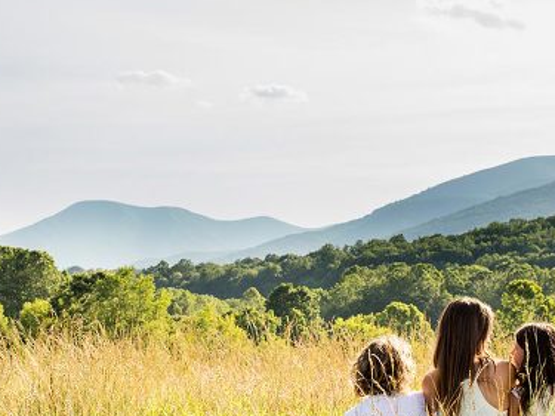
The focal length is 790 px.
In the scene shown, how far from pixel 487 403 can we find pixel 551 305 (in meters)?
43.7

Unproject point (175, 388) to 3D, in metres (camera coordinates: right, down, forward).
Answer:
(-0.90, 1.58, 6.92)

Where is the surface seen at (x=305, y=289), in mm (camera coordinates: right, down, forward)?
(2000, 5907, 57726)

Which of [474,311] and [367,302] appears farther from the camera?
[367,302]

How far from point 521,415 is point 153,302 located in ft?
127

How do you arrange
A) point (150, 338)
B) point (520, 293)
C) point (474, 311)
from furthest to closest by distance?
1. point (520, 293)
2. point (150, 338)
3. point (474, 311)

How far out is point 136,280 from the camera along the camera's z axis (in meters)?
42.9

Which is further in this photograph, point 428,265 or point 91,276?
point 428,265

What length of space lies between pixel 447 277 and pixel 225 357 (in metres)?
71.2

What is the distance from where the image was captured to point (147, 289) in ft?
139

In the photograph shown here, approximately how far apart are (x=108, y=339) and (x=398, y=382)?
4.90m

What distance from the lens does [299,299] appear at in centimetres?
5648

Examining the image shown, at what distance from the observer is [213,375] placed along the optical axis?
742 centimetres

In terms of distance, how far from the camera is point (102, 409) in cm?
621

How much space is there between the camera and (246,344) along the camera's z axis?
9.40 metres

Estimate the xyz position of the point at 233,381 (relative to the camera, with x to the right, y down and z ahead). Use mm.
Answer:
(-408, 1568, 7194)

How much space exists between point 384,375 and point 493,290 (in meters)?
69.6

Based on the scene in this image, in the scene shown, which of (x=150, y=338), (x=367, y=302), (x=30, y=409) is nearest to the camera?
(x=30, y=409)

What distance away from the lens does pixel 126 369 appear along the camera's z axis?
7219mm

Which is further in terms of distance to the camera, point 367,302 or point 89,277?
point 367,302

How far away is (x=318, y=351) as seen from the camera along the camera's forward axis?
8.69 metres

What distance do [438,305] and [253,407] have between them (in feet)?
220

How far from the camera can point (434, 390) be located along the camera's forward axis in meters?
4.97
